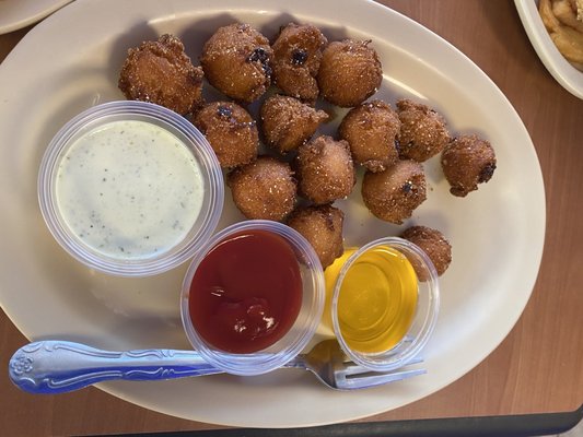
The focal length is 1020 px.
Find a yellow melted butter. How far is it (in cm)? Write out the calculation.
Position in the image: (375, 298)
Edges: (371, 352), (377, 247)
Span in the image = √((377 − 371)² + (352 − 247)²) = 105 px
Physical span ≈ 4.5 cm
Depth = focal length × physical span ÷ span in the image = 1020 × 4.5 ÷ 105 = 43.7 cm
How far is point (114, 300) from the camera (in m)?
0.422
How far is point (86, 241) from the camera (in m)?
0.397
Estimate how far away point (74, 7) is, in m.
0.402
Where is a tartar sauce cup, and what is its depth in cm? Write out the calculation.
Position in the image: (130, 188)
Edges: (41, 168), (222, 208)
Span in the image = √((222 − 41)² + (208 − 168)²) = 185 px
Physical span ≈ 7.3 cm
Depth = focal length × physical span ÷ span in the image = 1020 × 7.3 ÷ 185 = 40.2 cm
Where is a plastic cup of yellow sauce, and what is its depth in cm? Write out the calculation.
Position in the image: (382, 303)
Edges: (376, 370), (387, 237)
Span in the image = √((387 − 376)² + (370 − 237)²) = 133 px
Physical span ≈ 5.7 cm
Depth = focal length × physical span ÷ span in the image = 1020 × 5.7 ÷ 133 = 43.7 cm
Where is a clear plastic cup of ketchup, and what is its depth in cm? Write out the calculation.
Position in the image: (253, 297)
Edges: (221, 368), (286, 225)
Span in the image = √((286 − 221)² + (368 − 225)²) = 157 px
Physical span ≈ 6.4 cm
Depth = focal length × physical span ÷ span in the image = 1020 × 6.4 ÷ 157 = 41.6 cm
